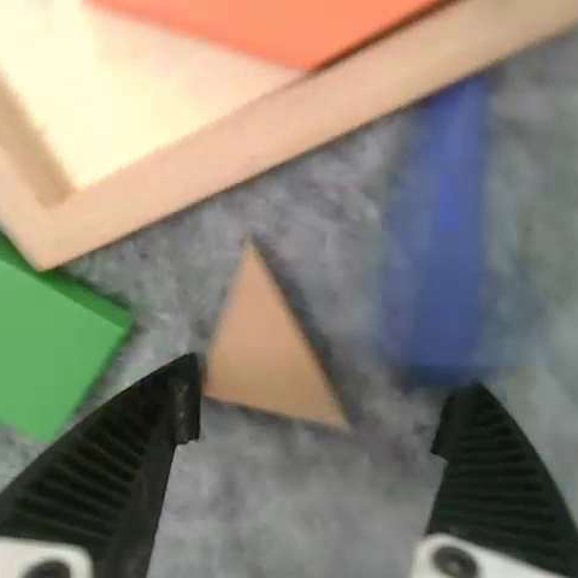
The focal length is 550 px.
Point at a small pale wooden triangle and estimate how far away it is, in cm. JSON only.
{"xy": [264, 366], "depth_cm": 11.9}
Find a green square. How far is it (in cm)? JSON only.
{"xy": [15, 337], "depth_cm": 11.6}
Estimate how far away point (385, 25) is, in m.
0.09
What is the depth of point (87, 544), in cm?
7.8
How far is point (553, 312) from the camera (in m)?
0.12
